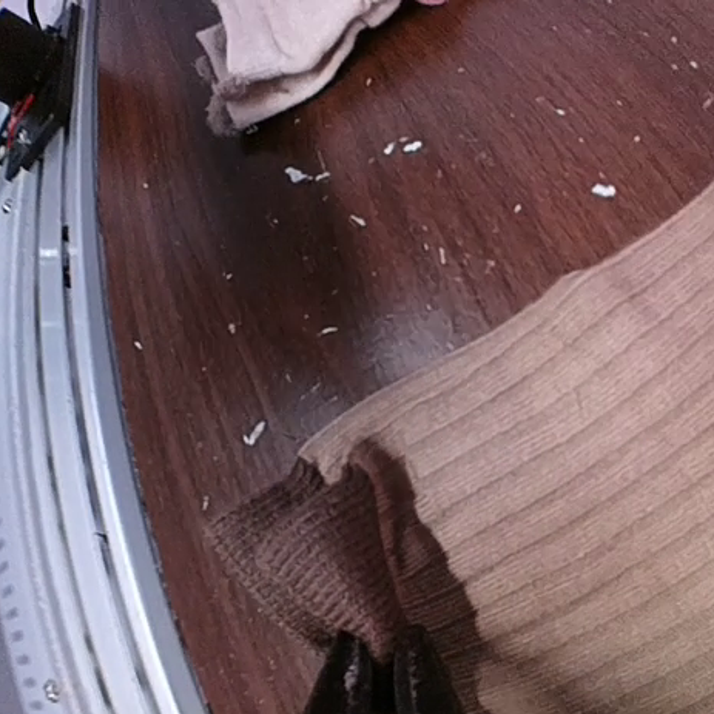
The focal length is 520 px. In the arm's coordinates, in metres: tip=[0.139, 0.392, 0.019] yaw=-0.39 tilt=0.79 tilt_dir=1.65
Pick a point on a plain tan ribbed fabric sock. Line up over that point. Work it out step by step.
Plain tan ribbed fabric sock: pixel (623, 540)
Going straight down, the gripper lands at: (404, 636)
Gap right in the image ≈ 0.045 m
Gap up in the image ≈ 0.020 m
Image right, in the arm's axes = (cos(yaw), sin(yaw)) = (cos(-0.39), sin(-0.39)) = (0.925, -0.380)
Image up, in the arm's axes = (-sin(yaw), cos(yaw)) = (0.380, 0.925)
Move = gap right × image right + gap up × image up = 0.045 × (0.925, -0.380) + 0.020 × (0.380, 0.925) = (0.049, 0.001) m
Goal = tip + move = (0.139, 0.392) + (0.049, 0.001) = (0.188, 0.393) m
Length of the move = √(0.049² + 0.001²) = 0.049 m
Already lined up (within 0.02 m)? 0.049 ≥ 0.02, so no
